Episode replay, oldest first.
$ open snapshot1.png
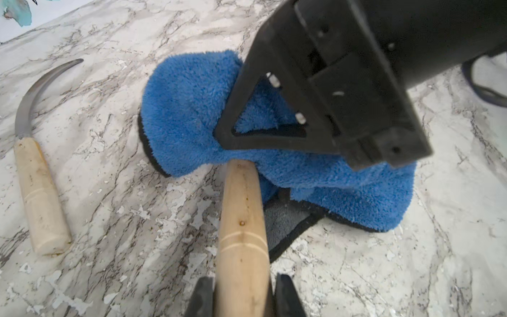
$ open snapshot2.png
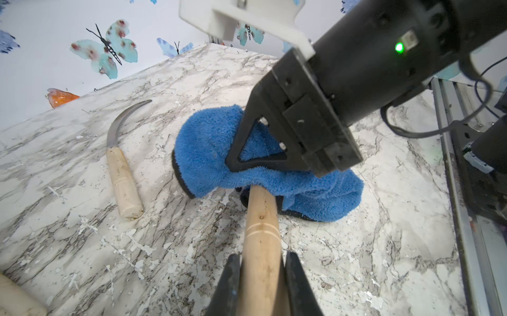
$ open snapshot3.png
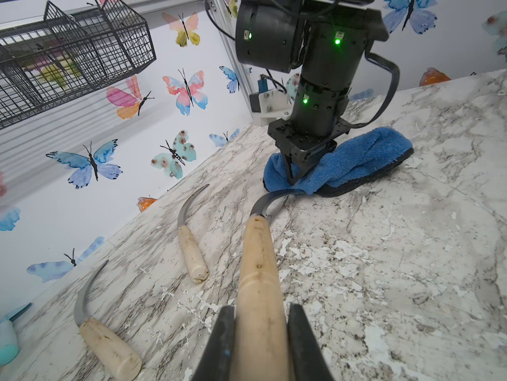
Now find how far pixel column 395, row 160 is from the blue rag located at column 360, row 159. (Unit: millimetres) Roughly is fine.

A straight line from the blue rag located at column 360, row 159 to pixel column 395, row 160 would be 44 mm long.

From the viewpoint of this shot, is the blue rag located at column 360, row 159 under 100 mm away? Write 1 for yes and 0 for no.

0

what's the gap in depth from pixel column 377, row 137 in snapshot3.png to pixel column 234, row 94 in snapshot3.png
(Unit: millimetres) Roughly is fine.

From the viewpoint, pixel column 234, row 94 in snapshot3.png is farther than pixel column 377, row 137 in snapshot3.png by approximately 522 mm.

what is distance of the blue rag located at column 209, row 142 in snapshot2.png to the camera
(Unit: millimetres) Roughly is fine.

Seen from the camera, the blue rag located at column 209, row 142 in snapshot2.png lies at a depth of 154 mm.

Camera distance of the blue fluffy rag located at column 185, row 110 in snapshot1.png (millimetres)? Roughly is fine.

The camera's distance to the blue fluffy rag located at column 185, row 110 in snapshot1.png comes out to 141 mm.

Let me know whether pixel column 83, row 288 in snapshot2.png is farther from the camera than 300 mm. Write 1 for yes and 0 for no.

0

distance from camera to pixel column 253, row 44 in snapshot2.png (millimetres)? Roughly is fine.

The camera's distance to pixel column 253, row 44 in snapshot2.png comes out to 664 mm.

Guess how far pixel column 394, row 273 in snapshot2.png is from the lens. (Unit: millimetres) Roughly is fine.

Seen from the camera, pixel column 394, row 273 in snapshot2.png lies at a depth of 180 mm.

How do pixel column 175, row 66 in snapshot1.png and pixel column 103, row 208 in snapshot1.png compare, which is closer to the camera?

Looking at pixel column 175, row 66 in snapshot1.png and pixel column 103, row 208 in snapshot1.png, the camera sits closer to pixel column 175, row 66 in snapshot1.png.

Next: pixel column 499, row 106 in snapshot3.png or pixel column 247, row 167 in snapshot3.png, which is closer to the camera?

Between pixel column 499, row 106 in snapshot3.png and pixel column 247, row 167 in snapshot3.png, the one more in the foreground is pixel column 499, row 106 in snapshot3.png.

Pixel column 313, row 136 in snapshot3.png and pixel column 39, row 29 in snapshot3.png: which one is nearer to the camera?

The nearer to the camera, of pixel column 313, row 136 in snapshot3.png and pixel column 39, row 29 in snapshot3.png, is pixel column 313, row 136 in snapshot3.png.

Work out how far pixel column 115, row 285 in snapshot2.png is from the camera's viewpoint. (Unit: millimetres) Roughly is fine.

The z-distance from the camera to pixel column 115, row 285 in snapshot2.png is 174 mm.

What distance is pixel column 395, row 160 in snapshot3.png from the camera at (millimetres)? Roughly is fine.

The depth at pixel column 395, row 160 in snapshot3.png is 284 mm.

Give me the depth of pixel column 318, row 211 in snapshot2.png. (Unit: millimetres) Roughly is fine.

Pixel column 318, row 211 in snapshot2.png sits 188 mm from the camera.

